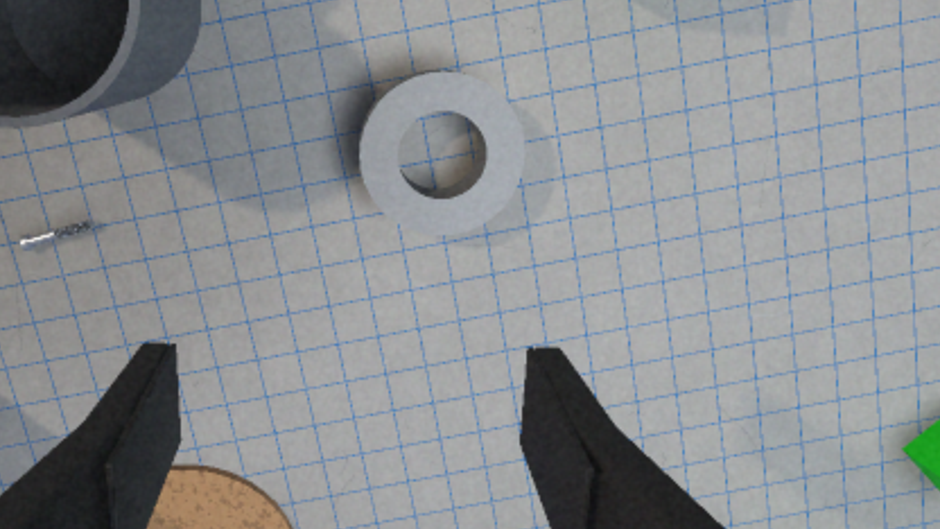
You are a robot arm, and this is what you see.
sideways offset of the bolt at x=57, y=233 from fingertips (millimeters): 113 to the left
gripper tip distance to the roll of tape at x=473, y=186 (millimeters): 121
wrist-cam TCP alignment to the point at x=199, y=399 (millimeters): 63 to the left; 76 down
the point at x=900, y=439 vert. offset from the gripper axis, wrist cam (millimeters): 98 down
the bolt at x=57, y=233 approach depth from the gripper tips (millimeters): 124
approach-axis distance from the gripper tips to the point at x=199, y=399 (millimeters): 125
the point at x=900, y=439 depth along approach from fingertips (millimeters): 126
